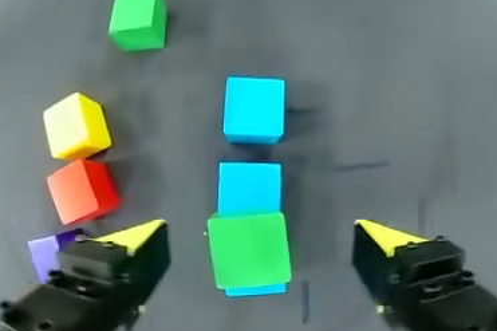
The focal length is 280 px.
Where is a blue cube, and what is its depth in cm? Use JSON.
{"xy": [255, 101], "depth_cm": 14.3}
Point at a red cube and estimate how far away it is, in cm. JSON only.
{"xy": [82, 188], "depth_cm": 12.6}
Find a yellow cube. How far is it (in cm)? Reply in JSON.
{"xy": [77, 127], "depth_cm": 13.2}
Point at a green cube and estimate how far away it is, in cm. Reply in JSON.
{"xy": [138, 16], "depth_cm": 14.9}
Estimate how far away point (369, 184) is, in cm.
16.9
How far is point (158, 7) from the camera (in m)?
0.16
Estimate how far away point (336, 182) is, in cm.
16.8
